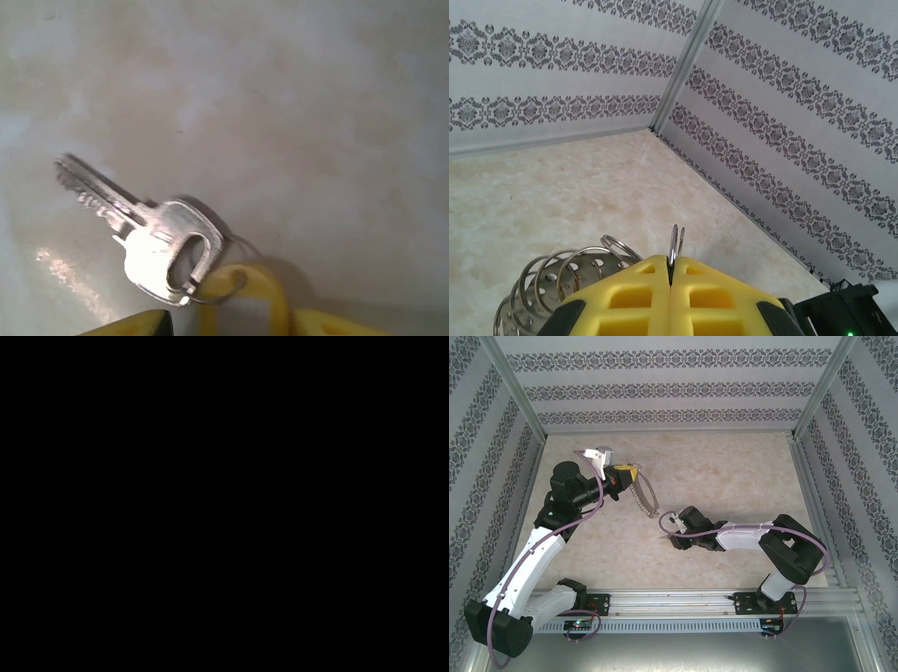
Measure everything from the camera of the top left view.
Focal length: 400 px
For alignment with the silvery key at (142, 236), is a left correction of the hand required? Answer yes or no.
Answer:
Yes.
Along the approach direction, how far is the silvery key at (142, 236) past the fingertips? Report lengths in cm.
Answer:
1.7
